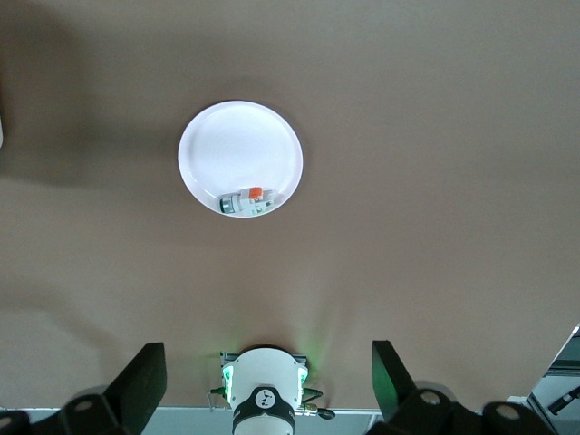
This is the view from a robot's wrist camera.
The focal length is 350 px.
Left or right: where is the green cap at (x=246, y=200) relative to the jaws?
Answer: Left.
Identify whether the pink plate at (x=237, y=154) is left or right of the gripper in the image.
Answer: Left.
